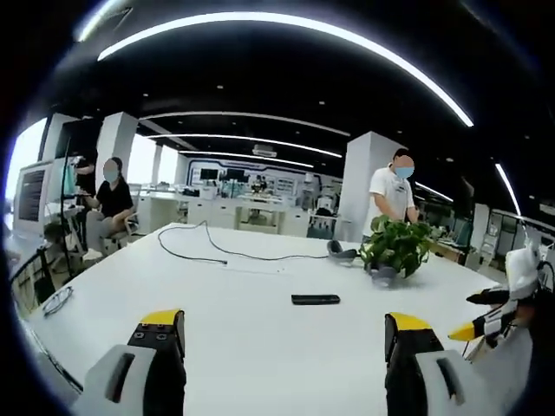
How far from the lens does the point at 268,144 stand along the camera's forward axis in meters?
4.532

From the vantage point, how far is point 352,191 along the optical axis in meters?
3.267

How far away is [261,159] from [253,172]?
424mm

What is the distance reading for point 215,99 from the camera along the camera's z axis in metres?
2.345

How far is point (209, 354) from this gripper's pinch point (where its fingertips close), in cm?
26.2

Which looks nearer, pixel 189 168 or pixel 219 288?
pixel 219 288

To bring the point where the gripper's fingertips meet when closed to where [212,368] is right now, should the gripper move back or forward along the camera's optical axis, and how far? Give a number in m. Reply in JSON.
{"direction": "forward", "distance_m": 0.091}

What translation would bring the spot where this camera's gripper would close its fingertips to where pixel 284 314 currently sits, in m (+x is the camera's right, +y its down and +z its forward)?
(-0.002, 0.179, 0.296)

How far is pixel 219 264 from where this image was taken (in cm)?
64.0

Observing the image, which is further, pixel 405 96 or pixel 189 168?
pixel 189 168

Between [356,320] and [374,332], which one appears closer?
[374,332]

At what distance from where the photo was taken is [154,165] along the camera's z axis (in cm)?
380.3

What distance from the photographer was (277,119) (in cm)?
304.0

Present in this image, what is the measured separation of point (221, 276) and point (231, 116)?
11.991 ft

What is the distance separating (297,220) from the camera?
2818mm

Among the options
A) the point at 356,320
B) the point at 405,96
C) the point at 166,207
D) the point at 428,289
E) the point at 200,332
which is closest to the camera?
the point at 200,332

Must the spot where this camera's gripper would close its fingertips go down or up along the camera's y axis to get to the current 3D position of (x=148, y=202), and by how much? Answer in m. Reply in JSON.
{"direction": "up", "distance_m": 0.370}

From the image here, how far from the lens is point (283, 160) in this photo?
4.681m

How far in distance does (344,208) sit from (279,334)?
3369mm

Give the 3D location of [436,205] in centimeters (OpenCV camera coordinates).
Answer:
(452.0, -51.2, 413.5)

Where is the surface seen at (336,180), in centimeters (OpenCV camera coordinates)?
(137.2, -114.9, 478.1)

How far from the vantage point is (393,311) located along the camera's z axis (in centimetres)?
45.0

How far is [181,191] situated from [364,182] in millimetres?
3311

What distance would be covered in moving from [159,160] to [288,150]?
11.758 ft

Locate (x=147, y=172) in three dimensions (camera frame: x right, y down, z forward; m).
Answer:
(-3.570, -1.285, 3.585)

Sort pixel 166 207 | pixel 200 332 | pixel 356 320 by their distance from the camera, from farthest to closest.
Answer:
pixel 166 207 > pixel 356 320 > pixel 200 332

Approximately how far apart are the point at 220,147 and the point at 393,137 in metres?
4.284
